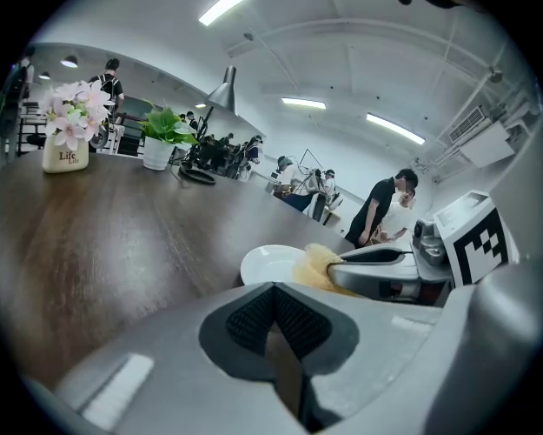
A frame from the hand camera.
Is the spot at pixel <336, 147> more remote from the camera than the spot at pixel <196, 267>?
Yes.
What is the depth value of the spot at pixel <294, 233>? Answer in a sentence.
The camera sees the spot at pixel <294, 233> at a depth of 1.3 feet.
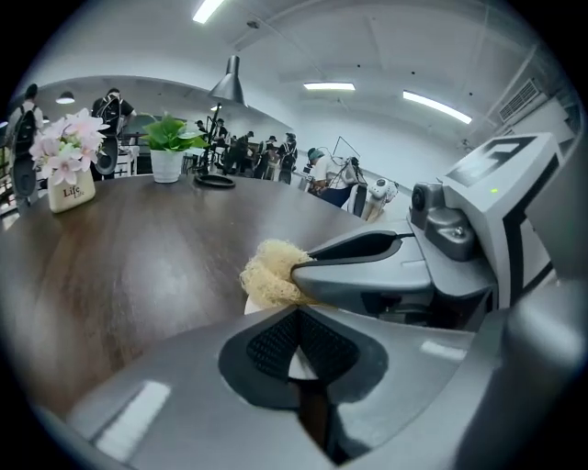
Is the spot at pixel <287, 322> more remote from the camera than the spot at pixel <196, 268>?
No.
What is the depth value of the spot at pixel <192, 270>? Answer in a sentence.
The camera sees the spot at pixel <192, 270> at a depth of 0.4 feet.
